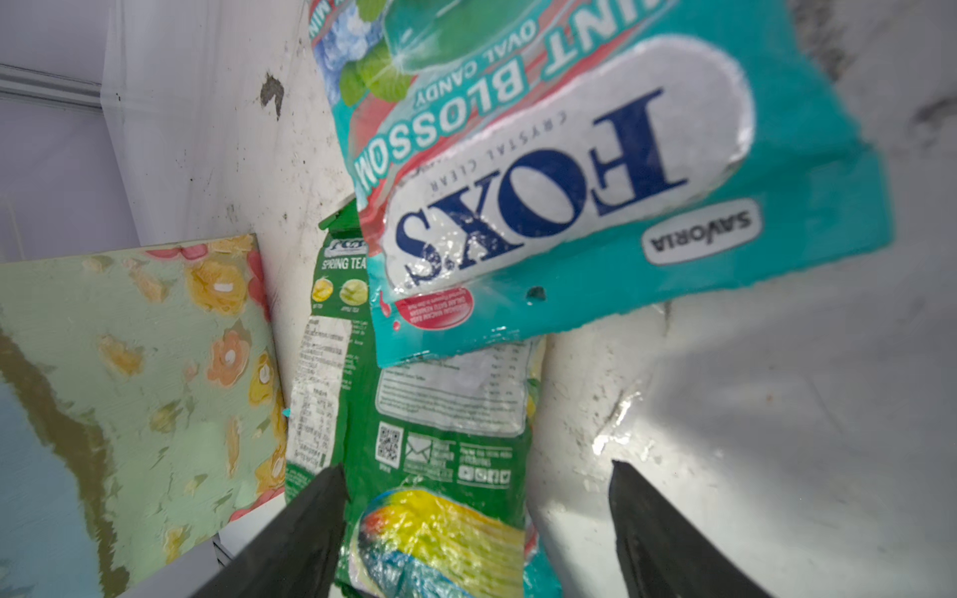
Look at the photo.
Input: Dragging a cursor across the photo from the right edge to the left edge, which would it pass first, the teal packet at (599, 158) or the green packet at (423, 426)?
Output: the teal packet
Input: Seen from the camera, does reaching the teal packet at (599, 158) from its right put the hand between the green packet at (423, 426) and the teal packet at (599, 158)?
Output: no
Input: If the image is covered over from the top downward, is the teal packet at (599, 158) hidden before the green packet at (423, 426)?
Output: yes
